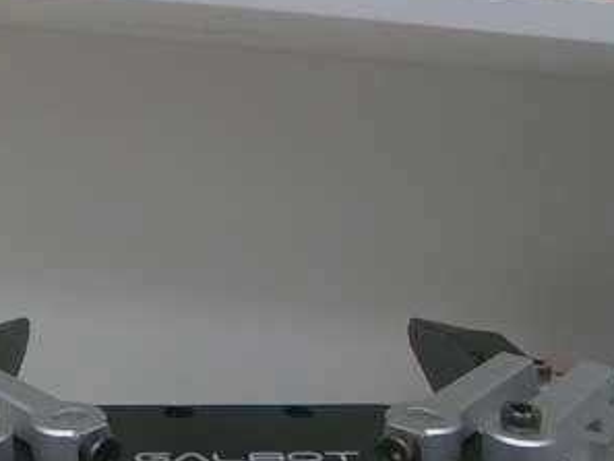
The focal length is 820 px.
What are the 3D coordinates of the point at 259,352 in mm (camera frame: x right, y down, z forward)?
(-36, 87, 602)

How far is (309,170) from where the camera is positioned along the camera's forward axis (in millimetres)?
583

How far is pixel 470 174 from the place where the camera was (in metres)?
0.603

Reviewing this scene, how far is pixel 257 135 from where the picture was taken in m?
0.573

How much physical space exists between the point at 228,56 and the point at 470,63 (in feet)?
0.527

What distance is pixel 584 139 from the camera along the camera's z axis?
0.612m

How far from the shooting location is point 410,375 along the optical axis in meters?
0.621

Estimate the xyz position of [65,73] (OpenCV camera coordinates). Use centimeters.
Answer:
(-16.7, -10.8, 54.4)

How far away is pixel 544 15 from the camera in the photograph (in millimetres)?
347

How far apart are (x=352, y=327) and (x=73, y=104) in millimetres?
255

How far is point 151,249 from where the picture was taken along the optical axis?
1.888 feet

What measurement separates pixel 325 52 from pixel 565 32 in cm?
20.5

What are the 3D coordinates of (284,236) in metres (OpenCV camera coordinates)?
(-0.018, 0.004, 0.589)

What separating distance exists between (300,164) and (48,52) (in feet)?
0.633

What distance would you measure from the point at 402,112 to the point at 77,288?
26.1 centimetres

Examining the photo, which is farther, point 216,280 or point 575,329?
point 575,329

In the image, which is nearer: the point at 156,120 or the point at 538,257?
the point at 156,120

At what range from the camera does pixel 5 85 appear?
1.767 ft

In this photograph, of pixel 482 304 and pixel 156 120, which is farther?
pixel 482 304

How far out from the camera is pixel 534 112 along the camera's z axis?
60.2 cm

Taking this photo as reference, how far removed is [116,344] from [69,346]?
0.112 ft
